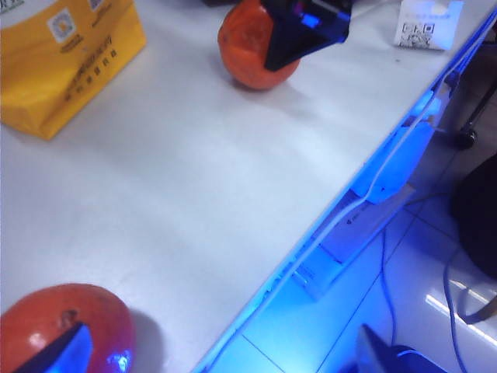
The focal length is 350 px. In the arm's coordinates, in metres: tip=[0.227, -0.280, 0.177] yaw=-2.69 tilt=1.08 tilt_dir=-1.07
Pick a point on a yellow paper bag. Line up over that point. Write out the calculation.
Yellow paper bag: at (64, 48)
Going straight down, the gripper lands: below the image
Error right in the image ≈ -0.147 m
Error up in the image ≈ 0.215 m
Image right, in the arm's axes = (cos(yaw), sin(yaw)) = (cos(-2.69), sin(-2.69)) = (-0.900, -0.436)
Image up, in the arm's axes = (-sin(yaw), cos(yaw)) = (0.436, -0.900)
Move = error right * image right + error up * image up = -0.147 * (-0.900, -0.436) + 0.215 * (0.436, -0.900) = (0.226, -0.129) m
Goal = tip + move = (0.227, -0.280) + (0.226, -0.129) = (0.453, -0.409) m
Length of the move = sqrt(0.226^2 + (-0.129)^2) = 0.260 m
Lined up to begin with (within 0.02 m)? 0.260 >= 0.02, so no
